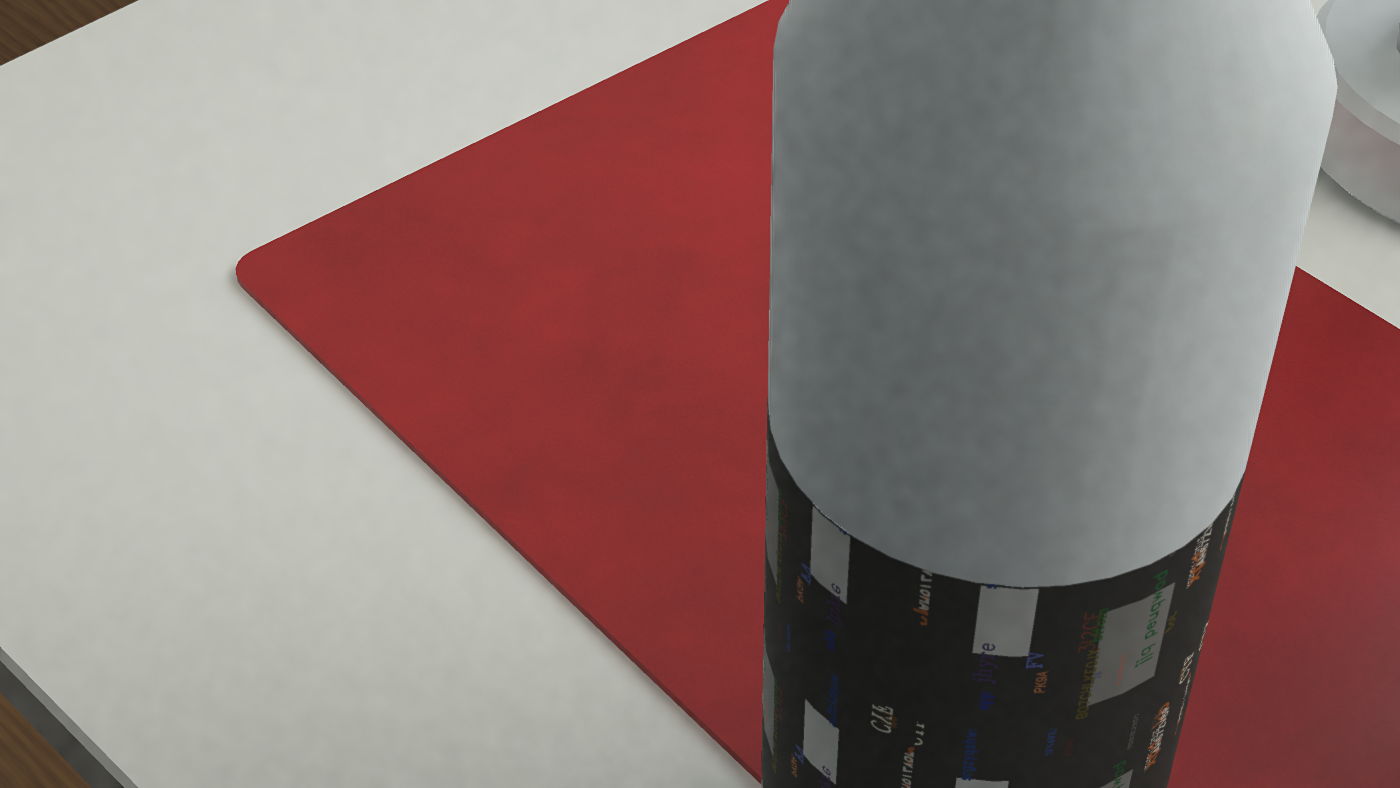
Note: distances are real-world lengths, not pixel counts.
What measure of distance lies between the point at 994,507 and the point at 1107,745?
7.5 cm

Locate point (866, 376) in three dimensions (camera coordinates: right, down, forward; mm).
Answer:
(27, -3, 329)

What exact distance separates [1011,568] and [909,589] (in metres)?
0.02

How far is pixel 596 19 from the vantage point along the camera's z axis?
75.4 cm

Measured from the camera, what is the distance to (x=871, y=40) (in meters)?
0.30

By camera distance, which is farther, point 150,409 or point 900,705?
point 150,409

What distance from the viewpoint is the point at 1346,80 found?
0.66 meters

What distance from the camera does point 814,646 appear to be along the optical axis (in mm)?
386

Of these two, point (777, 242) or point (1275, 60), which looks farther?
point (777, 242)

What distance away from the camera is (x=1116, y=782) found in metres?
0.40

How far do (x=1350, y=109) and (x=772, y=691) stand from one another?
34.1 cm

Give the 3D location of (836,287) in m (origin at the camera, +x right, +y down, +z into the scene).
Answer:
(0.021, -0.017, 0.323)

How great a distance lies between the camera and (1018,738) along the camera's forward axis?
0.38 metres

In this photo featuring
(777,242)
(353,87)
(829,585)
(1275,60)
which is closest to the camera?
(1275,60)

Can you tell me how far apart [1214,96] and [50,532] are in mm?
387

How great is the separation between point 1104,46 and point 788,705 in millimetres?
170

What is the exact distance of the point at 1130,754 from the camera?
39.3cm

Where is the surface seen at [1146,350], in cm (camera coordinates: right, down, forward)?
(6.8, -0.7, 31.2)

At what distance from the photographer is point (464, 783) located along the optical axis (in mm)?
511

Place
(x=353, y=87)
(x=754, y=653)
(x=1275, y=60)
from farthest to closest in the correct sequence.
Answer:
(x=353, y=87)
(x=754, y=653)
(x=1275, y=60)

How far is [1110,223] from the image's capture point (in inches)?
11.55

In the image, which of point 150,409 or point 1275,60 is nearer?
point 1275,60

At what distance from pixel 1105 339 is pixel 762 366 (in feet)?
1.01
